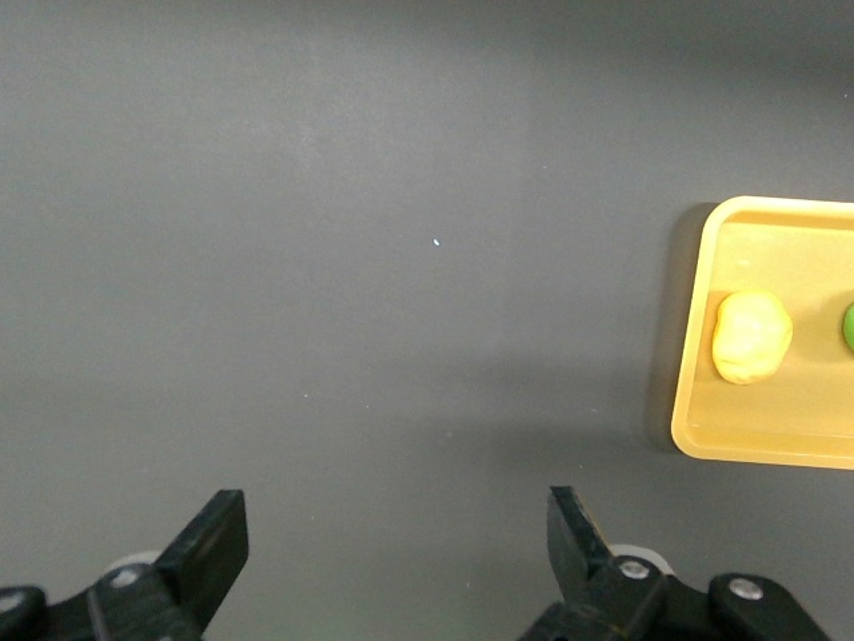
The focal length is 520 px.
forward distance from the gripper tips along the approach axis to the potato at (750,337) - 320 millimetres.
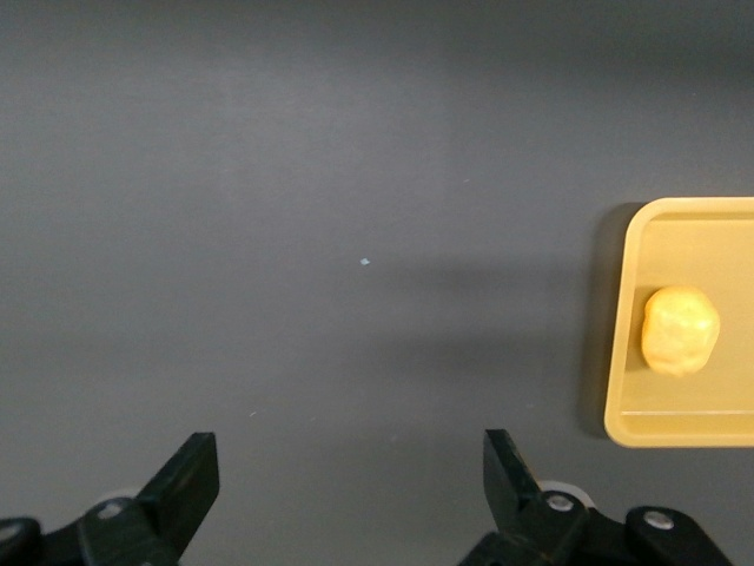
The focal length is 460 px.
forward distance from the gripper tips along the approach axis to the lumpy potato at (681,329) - 270 millimetres.
